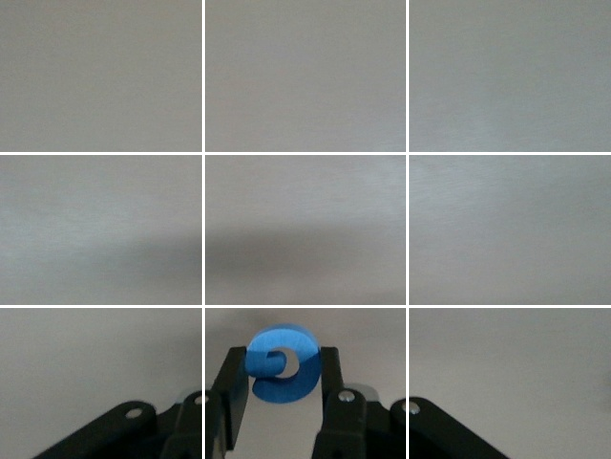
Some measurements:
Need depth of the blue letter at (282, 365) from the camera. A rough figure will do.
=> 6 in
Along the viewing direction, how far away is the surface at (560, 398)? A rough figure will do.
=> 8 in
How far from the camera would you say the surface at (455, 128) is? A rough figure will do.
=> 8 in
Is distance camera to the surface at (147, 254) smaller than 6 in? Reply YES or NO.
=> NO
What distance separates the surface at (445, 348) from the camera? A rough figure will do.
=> 9 in
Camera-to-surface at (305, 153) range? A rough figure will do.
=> 9 in
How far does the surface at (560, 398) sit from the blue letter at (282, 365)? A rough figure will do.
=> 7 in
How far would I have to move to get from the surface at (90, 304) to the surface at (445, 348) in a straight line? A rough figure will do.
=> 9 in
